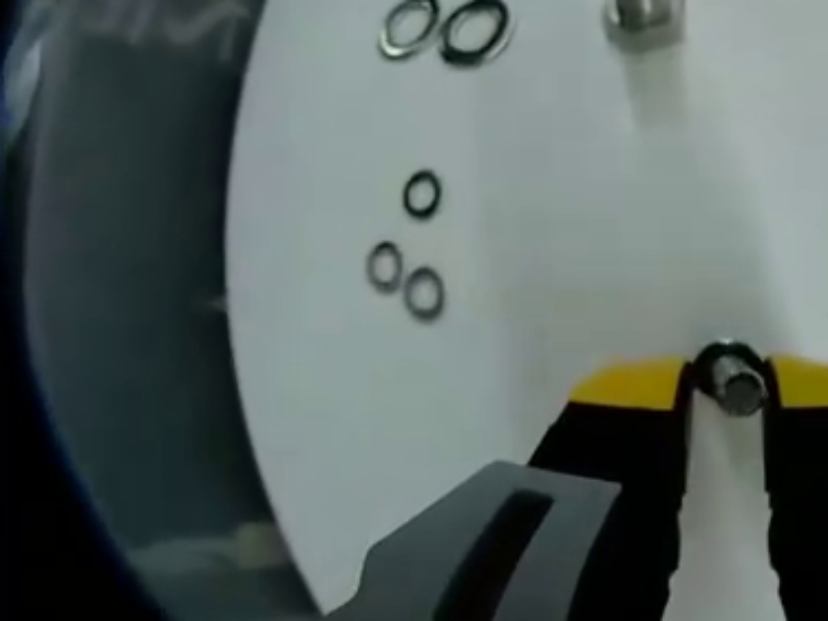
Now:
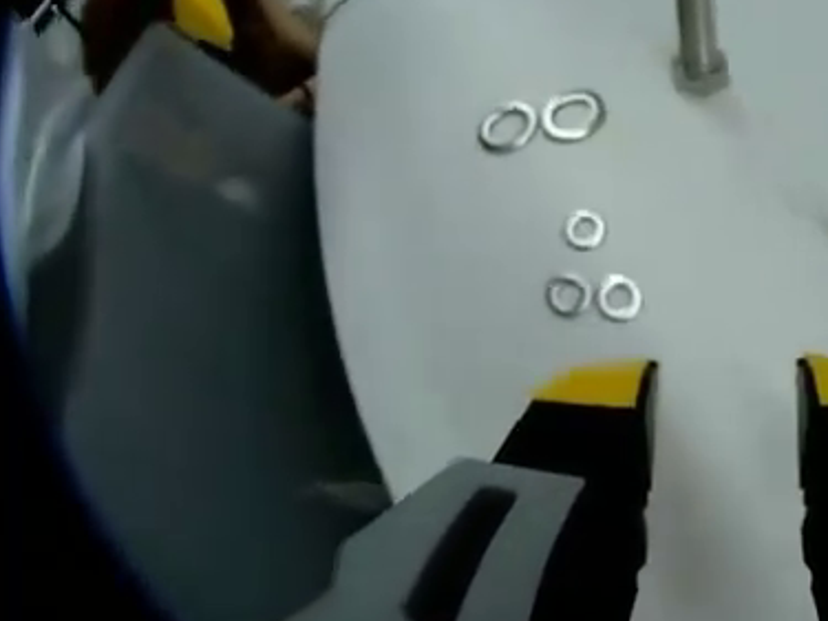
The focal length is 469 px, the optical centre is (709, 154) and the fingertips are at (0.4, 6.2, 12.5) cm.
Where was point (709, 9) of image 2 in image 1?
out of view
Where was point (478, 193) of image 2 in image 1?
[354, 105]
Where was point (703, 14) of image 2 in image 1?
out of view
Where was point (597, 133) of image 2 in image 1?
[494, 60]
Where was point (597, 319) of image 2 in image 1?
[403, 311]
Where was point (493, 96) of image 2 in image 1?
out of view
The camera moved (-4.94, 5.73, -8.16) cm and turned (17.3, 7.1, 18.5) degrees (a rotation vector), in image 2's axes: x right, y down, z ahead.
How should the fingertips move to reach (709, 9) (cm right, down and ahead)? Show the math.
Match in image 1: out of view, so can't triangulate
Estimated depth ≈ 22.1 cm
Right of the camera ≈ 0.0 cm
Down from the camera ≈ -7.0 cm
Offset = (right, down, depth) - fingertips = (0.0, -7.0, 22.1) - (0.4, 6.2, 12.5) = (-0.4, -13.2, 9.6) cm
Is that point where the fingertips would close? no
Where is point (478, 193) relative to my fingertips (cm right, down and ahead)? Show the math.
Match in image 1: (354, 105)
Lens distortion: too large to triangulate
Estimated depth ≈ 21.7 cm
Right of the camera ≈ -11.7 cm
Down from the camera ≈ 2.0 cm
Offset = (right, down, depth) - fingertips = (-11.7, 2.0, 21.7) - (0.4, 6.2, 12.5) = (-12.1, -4.2, 9.2) cm
Is that point where the fingertips would close? no
